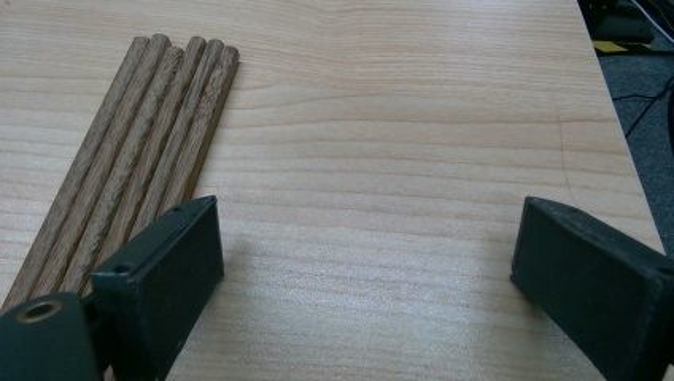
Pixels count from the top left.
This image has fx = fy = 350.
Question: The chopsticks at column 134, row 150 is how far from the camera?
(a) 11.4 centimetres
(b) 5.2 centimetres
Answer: (a) 11.4 centimetres

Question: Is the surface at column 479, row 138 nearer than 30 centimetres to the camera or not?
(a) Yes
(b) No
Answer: (a) Yes

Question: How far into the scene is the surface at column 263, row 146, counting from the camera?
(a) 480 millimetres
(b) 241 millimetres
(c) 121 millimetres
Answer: (c) 121 millimetres

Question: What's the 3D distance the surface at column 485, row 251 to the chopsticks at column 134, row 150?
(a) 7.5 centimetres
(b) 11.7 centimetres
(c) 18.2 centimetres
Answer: (b) 11.7 centimetres

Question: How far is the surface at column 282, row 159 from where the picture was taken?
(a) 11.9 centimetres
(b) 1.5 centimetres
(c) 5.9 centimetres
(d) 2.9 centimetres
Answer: (a) 11.9 centimetres

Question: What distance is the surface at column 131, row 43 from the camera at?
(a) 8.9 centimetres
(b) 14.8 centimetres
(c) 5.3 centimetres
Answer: (b) 14.8 centimetres

